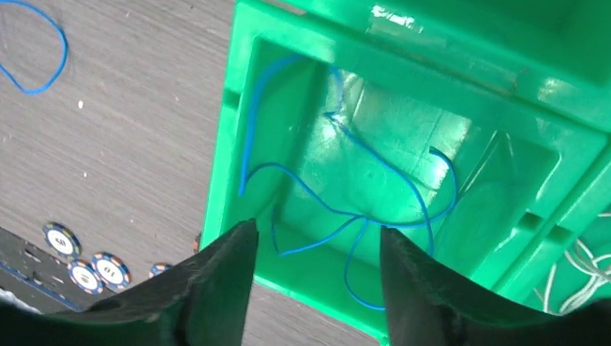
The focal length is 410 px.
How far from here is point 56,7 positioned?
25.7cm

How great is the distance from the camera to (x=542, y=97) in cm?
11.1

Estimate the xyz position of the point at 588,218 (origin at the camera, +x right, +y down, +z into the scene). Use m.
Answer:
(0.090, 0.014, 0.123)

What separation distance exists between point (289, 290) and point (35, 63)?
23.1cm

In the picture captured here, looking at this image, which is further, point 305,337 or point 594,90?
point 305,337

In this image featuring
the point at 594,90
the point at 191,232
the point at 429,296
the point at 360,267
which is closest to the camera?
the point at 429,296

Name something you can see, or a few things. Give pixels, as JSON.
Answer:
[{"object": "blue cable", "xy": [357, 216]}]

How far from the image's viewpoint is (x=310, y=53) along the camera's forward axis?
5.12 inches

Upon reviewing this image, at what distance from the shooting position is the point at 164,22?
23.6 centimetres

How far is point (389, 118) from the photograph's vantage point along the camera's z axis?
0.702ft

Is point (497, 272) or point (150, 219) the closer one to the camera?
point (497, 272)

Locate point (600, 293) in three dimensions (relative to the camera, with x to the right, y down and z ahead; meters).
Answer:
(0.161, 0.066, 0.210)

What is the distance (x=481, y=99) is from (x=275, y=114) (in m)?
0.093

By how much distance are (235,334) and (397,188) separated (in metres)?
0.145

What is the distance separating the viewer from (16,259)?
1.403ft

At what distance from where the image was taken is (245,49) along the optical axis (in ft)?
0.452

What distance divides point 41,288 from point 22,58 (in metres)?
0.264

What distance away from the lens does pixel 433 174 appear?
0.220 metres
